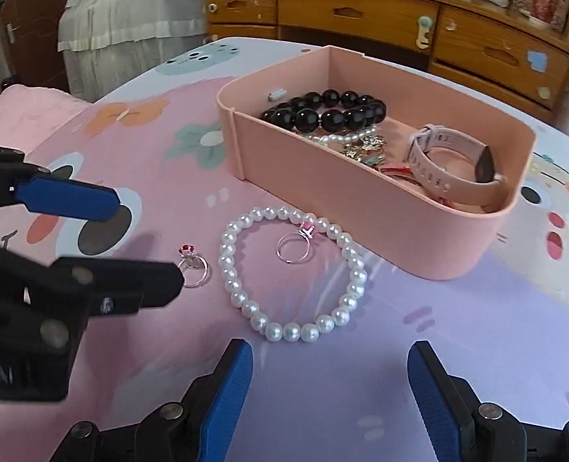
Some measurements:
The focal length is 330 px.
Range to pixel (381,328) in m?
0.129

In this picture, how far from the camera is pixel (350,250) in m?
0.153

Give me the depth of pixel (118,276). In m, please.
0.095

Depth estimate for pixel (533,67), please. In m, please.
0.514

